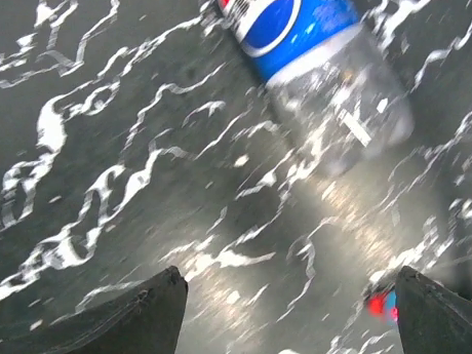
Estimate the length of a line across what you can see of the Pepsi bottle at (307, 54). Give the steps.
Real size ≈ 5.9 cm
Opposite edges: (263, 79), (362, 25)
Apparent size = √((362 − 263)² + (79 − 25)²) = 113 px
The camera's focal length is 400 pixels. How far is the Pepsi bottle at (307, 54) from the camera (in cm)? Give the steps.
Depth = focal length × real size / apparent size = 400 × 5.9 / 113 = 20.9 cm
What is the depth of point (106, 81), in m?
0.251
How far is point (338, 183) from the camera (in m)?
0.264
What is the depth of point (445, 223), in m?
0.270
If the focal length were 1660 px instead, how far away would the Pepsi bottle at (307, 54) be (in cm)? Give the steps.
Depth = focal length × real size / apparent size = 1660 × 5.9 / 113 = 86.7 cm
